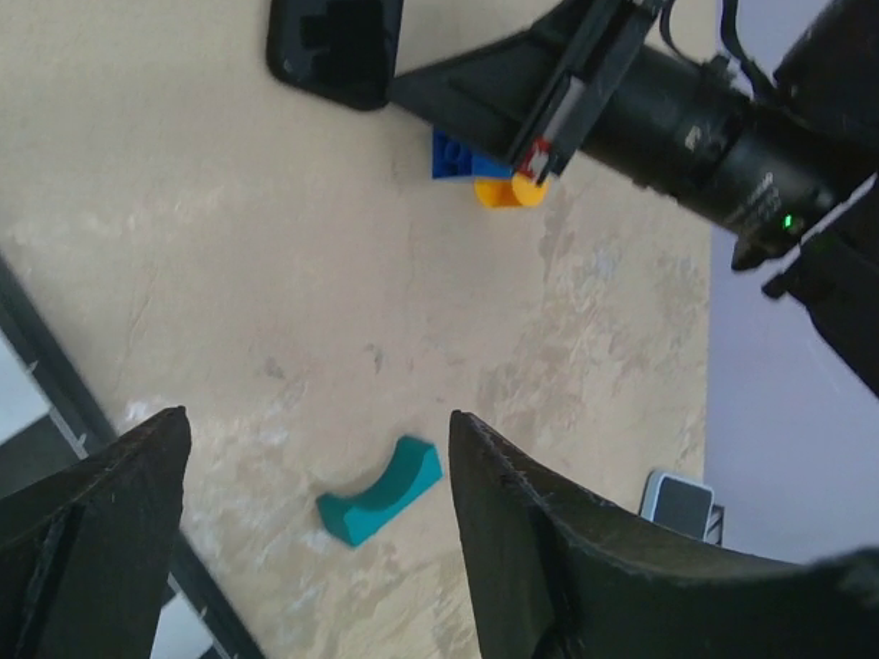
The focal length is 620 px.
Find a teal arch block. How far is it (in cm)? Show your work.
Location: (356, 514)
Edge pixels: (328, 529), (436, 451)
Size in pixels = √((436 − 328)² + (529 − 451)²) = 133 px
Real size ≈ 7.9 cm
Depth = focal length × real size / size in pixels = 620 × 7.9 / 133 = 36.8 cm
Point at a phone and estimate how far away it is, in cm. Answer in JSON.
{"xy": [335, 6], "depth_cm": 30.8}
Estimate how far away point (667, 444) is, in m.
0.64
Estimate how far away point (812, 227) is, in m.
0.27
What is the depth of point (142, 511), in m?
0.11
